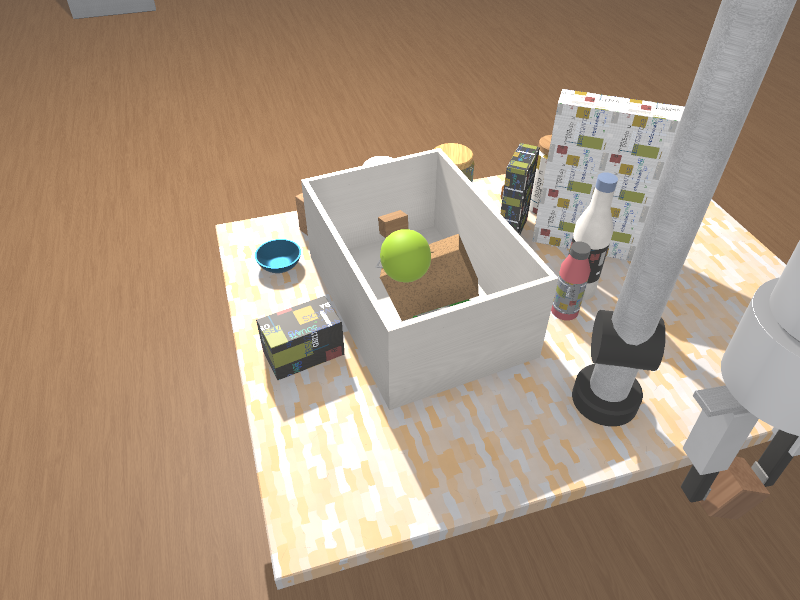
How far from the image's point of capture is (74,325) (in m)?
1.942

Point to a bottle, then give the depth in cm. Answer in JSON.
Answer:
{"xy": [597, 228], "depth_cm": 100.8}

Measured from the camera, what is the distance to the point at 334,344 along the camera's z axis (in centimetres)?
99.2

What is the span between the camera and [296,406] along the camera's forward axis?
94.7cm

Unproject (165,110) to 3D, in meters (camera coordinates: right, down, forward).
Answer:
(-1.071, -0.865, 2.914)

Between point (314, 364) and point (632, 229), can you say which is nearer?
point (314, 364)

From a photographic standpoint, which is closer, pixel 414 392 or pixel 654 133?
pixel 414 392

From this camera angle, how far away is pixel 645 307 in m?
0.776

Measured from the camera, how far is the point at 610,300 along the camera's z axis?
1111 millimetres

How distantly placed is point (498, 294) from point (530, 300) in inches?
2.37

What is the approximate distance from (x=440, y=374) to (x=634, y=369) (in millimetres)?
268

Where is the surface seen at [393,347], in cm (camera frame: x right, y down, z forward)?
(-0.9, 6.3, 84.9)

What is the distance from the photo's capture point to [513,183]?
113.1 centimetres

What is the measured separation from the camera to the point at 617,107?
101.6 centimetres

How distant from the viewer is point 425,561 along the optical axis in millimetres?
1425

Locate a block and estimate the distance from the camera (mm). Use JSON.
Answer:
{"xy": [392, 223], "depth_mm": 1033}

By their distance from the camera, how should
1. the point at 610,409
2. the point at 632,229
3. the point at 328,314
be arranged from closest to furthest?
the point at 610,409 → the point at 328,314 → the point at 632,229

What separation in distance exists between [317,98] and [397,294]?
2221 millimetres

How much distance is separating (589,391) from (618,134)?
421 millimetres
